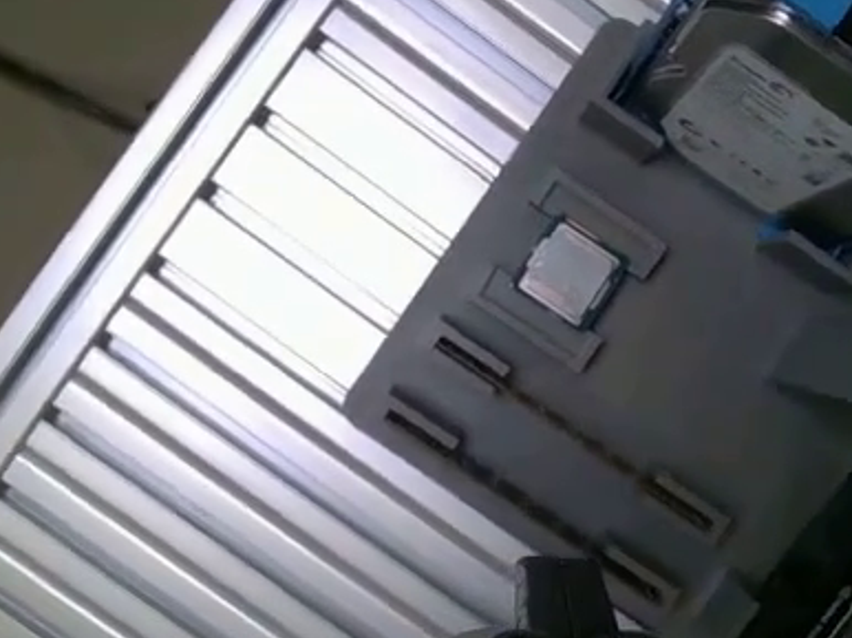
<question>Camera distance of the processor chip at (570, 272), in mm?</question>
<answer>357 millimetres</answer>
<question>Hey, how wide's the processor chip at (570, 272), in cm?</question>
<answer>3.4 centimetres</answer>
